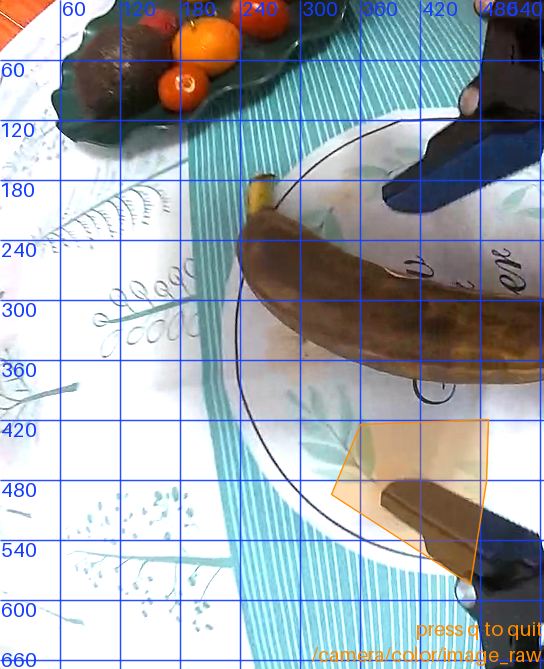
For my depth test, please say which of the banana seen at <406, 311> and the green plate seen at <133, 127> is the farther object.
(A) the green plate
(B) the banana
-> (A) the green plate
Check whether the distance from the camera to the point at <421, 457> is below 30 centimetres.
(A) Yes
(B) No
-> (A) Yes
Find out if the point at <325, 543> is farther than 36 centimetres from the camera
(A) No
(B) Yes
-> (A) No
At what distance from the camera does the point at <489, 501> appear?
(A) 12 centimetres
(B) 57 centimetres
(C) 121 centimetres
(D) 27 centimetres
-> (A) 12 centimetres
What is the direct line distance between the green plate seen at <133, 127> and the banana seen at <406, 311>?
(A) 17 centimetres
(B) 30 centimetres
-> (A) 17 centimetres
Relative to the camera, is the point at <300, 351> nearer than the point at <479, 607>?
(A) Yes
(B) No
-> (B) No
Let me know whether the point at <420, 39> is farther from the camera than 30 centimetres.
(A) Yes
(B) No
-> (B) No
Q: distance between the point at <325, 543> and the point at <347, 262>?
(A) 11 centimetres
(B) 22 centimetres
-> (A) 11 centimetres
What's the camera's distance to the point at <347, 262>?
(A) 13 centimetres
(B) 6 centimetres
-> (A) 13 centimetres
